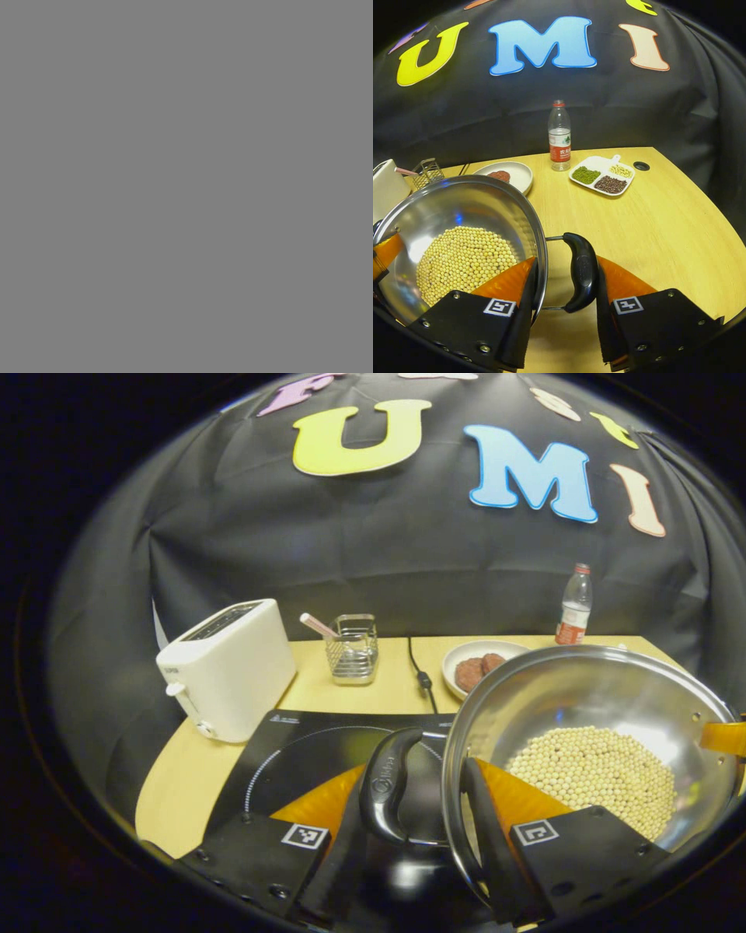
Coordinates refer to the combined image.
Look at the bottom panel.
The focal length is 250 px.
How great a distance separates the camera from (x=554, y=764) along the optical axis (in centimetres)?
15.5

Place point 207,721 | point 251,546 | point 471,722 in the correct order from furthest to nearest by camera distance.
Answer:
point 251,546
point 207,721
point 471,722

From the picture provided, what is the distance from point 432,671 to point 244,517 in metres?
0.62

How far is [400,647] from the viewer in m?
0.57

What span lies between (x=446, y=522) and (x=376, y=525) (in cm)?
15.3

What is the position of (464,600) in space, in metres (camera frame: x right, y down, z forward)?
(0.215, -0.141, 0.548)

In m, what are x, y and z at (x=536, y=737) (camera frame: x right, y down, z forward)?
(0.151, 0.093, 0.185)

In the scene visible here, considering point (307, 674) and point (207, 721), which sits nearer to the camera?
point (207, 721)

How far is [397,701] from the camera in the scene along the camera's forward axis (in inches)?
15.99

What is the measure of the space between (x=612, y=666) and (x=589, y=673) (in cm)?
3.0

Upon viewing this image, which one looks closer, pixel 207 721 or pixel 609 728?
pixel 609 728

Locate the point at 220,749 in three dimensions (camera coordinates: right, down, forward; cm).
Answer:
(-25.6, 17.2, 32.2)

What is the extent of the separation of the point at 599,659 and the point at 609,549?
1.861 ft

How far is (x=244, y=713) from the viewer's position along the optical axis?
0.33 m

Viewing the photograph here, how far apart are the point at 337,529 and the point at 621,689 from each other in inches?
23.65

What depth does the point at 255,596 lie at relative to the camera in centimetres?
58.9

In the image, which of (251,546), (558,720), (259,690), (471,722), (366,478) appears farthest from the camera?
(251,546)

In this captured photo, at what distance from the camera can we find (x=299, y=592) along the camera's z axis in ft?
1.89

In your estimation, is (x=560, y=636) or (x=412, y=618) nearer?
(x=560, y=636)

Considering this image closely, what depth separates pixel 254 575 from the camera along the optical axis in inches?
22.01

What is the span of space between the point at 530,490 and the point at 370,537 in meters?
0.41

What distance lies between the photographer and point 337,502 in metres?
0.46

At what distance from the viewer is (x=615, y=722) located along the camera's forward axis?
15.9cm
